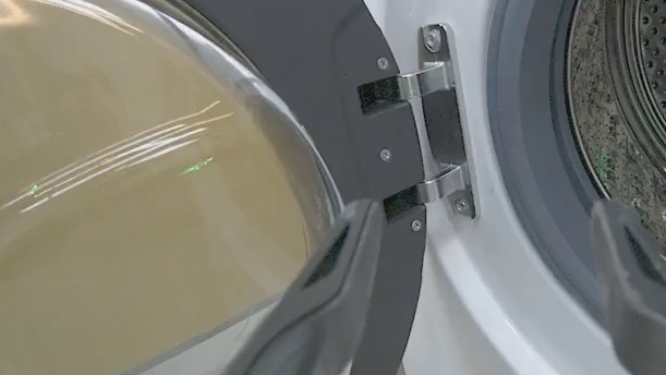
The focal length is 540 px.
Between the surface at (x=329, y=317) and the surface at (x=477, y=174), the one closer to the camera is the surface at (x=329, y=317).
The distance from the camera to the surface at (x=481, y=306) is 40.4 centimetres.
As far as I can tell, the washing machine located at (x=457, y=366) is 44.8 centimetres from the camera.
The surface at (x=624, y=110) appears at a camera distance of 60.3 centimetres.
Along the camera's viewing axis, the surface at (x=376, y=129) is 34.6 centimetres out.
